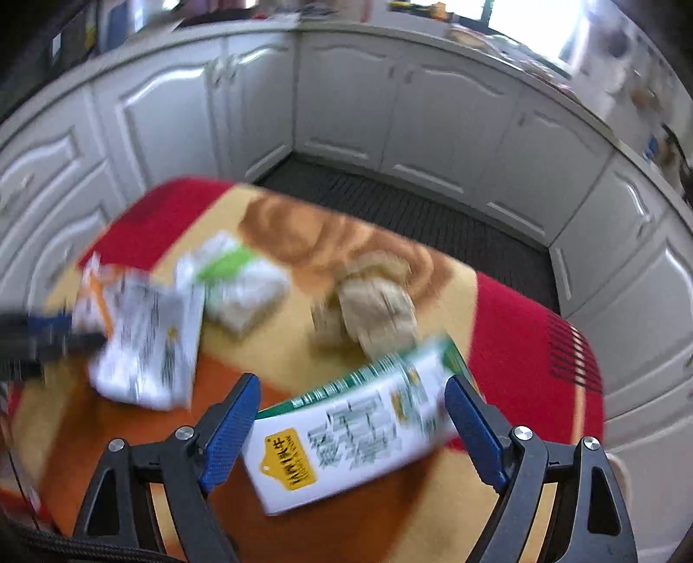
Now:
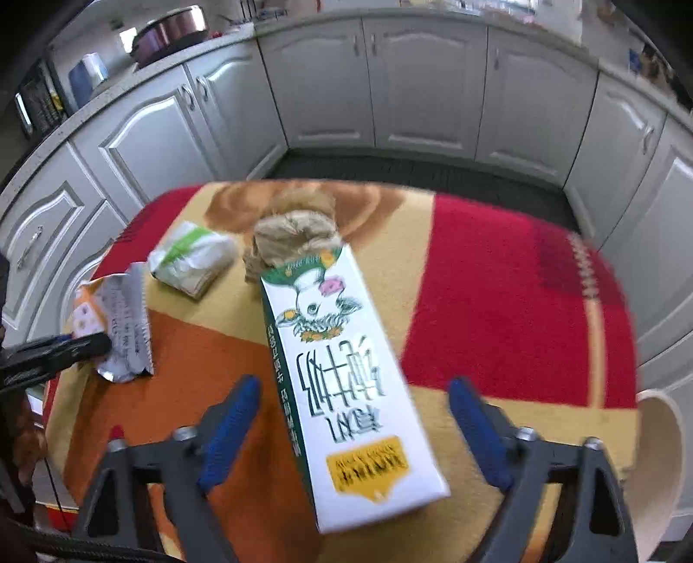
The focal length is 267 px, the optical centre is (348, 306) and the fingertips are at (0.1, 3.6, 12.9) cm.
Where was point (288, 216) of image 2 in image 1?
[376, 286]
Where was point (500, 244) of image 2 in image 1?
[525, 331]
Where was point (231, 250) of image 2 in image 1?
[284, 291]
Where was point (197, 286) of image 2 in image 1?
[244, 325]
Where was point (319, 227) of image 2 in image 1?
[405, 307]
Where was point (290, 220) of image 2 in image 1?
[381, 293]
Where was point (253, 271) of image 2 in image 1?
[325, 333]
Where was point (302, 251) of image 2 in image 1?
[389, 331]
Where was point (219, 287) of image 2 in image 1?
[267, 331]
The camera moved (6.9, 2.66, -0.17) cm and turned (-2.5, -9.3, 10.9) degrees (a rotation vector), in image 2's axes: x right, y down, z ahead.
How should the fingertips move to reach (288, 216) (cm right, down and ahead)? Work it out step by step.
Match in image 1: (376, 286)
Lens distortion: small
Without the rotation = (376, 286) rotated by (2.5, 9.3, -10.9) degrees = (415, 264)
Shift in x = 415 - 288 = 127 px
Pixels from centre = 415 - 348 = 67 px
Depth = (focal length * move right - pixels from centre * move ahead) / shift = (267 * 6.9 - 67 * (-0.17)) / 127 = (1842.3 - (-11.39)) / 127 = 1853.69 / 127 = 14.6 cm
Right of the camera ≈ -3.5 cm
Down from the camera ≈ -5.2 cm
Offset = (right, down, depth) - fingertips = (-3.5, -5.2, 14.6) - (0.1, 3.6, 12.9) = (-3.6, -8.8, 1.7) cm
Between the fingers? no
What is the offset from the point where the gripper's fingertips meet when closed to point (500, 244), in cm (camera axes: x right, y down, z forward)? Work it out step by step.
Match in image 1: (525, 331)
Lens distortion: too large to triangulate
Estimated depth ≈ 16.1 cm
Right of the camera ≈ 10.6 cm
Down from the camera ≈ -4.3 cm
Offset = (right, down, depth) - fingertips = (10.6, -4.3, 16.1) - (0.1, 3.6, 12.9) = (10.5, -7.9, 3.2) cm
Between the fingers? no
